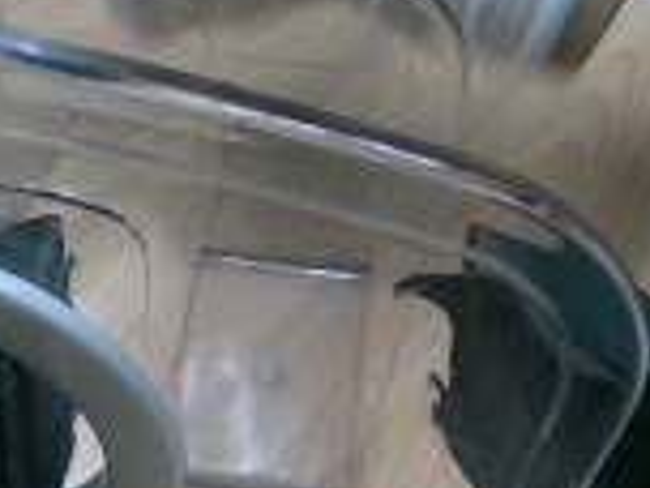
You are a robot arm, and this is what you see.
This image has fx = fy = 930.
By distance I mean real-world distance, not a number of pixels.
**Work out how far the spot at pixel <605, 421> is from the spot at pixel <635, 23>. A rough figure will do.**
approx. 369mm

**Say how far the spot at pixel <523, 156> is from the spot at pixel <545, 147>. A rough figure will do.**
approx. 11mm

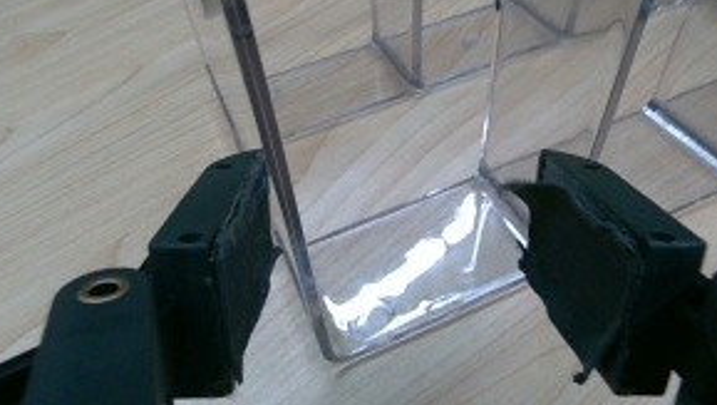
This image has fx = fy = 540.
**Work out how far the spot at pixel <16, 388> is from the spot at pixel <321, 224>. A rough figure will do.**
approx. 133mm

**Say how far the spot at pixel <383, 403> is from the spot at pixel <160, 259>. A rough figure will do.**
approx. 100mm

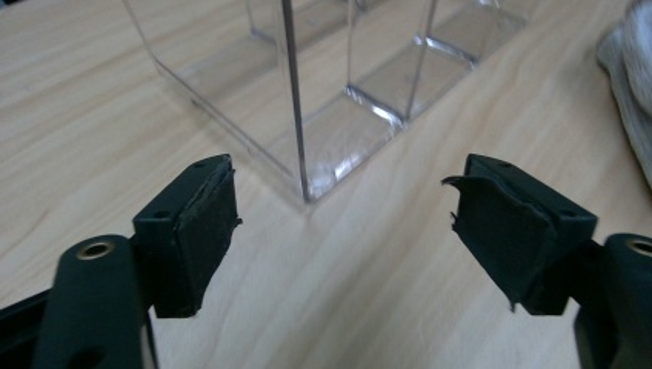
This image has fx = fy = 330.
**Work out how far the spot at pixel <57, 174> is from the spot at pixel <34, 186>. A rough figure will do.**
approx. 12mm

**Say how far the spot at pixel <585, 142> is from the spot at pixel <14, 226>. A rough figure will do.**
approx. 306mm

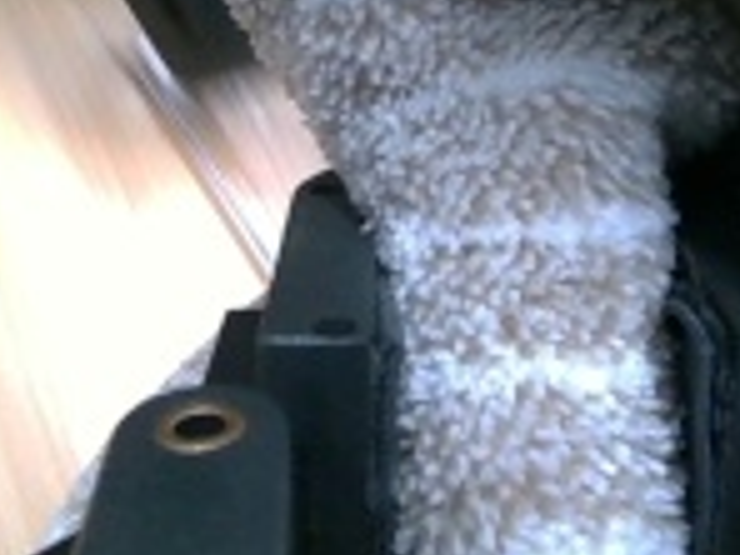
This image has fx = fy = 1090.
**Work out how far the cloth at <532, 297> is from the spot at pixel <327, 227>. A rough figure will do.**
approx. 19mm

**Say how far the spot at pixel <537, 397> is from the spot at pixel <7, 432>. A rough figure will do.**
approx. 112mm

